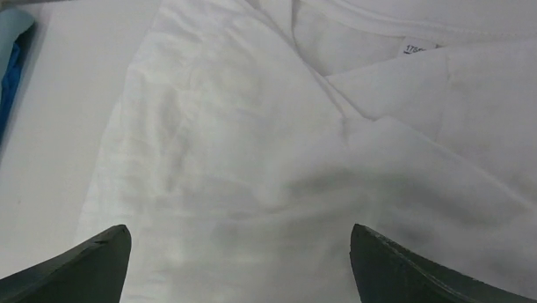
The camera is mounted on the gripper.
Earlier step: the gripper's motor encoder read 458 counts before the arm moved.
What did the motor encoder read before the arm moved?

The motor encoder read 458 counts.

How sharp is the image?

Slightly soft and blurry

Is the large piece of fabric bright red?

No, the large piece of fabric is white.

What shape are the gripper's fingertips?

Tapered with rounded tips

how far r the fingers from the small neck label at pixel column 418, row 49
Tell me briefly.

Around 11.1 cm to the small neck label at pixel column 418, row 49.

